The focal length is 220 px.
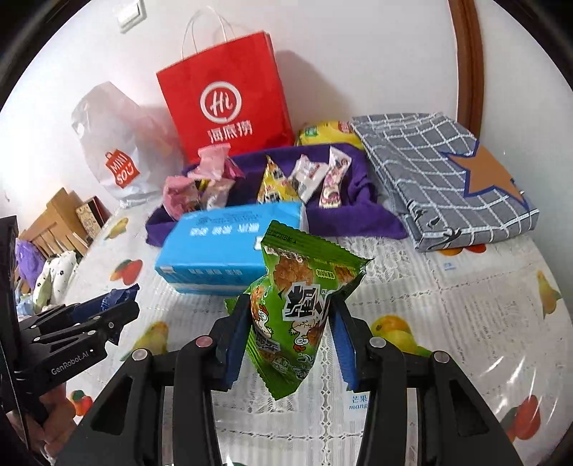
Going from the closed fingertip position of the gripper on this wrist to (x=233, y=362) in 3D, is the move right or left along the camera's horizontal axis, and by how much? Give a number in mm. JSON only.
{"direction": "left", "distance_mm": 22}

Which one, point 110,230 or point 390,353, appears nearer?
point 390,353

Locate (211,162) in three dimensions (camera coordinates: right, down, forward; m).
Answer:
(-0.115, -0.118, 0.291)

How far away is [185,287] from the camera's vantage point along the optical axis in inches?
8.74

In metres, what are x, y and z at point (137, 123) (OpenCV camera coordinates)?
(-0.325, -0.255, 0.331)

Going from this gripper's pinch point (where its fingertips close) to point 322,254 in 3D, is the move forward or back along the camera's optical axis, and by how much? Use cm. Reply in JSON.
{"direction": "back", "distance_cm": 3.0}

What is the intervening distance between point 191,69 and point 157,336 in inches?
16.97

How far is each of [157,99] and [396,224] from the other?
0.605 meters

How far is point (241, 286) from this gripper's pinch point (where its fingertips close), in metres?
0.088

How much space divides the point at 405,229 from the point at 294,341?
20.9cm

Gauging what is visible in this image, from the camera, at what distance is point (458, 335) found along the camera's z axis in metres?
0.145

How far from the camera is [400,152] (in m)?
0.325

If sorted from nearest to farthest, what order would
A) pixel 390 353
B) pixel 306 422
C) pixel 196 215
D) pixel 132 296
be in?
pixel 390 353 < pixel 306 422 < pixel 132 296 < pixel 196 215

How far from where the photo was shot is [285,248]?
0.093 m

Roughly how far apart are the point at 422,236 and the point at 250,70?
36.6cm

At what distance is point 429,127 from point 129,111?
625 millimetres

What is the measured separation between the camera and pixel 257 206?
0.227m

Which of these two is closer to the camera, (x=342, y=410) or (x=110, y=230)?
(x=342, y=410)

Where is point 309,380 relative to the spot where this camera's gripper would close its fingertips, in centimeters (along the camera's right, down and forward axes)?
(1.4, 7.3, 2.3)

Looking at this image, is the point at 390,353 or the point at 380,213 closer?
the point at 390,353

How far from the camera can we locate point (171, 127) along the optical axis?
0.428 meters

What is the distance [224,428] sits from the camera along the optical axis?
0.418 ft

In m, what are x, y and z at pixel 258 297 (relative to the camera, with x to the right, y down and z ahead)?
(-0.015, 0.024, 0.095)

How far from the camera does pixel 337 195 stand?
0.900ft

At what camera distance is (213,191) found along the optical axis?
30.8 centimetres

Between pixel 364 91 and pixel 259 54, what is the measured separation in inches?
10.26

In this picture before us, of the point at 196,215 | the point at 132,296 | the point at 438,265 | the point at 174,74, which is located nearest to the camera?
the point at 132,296
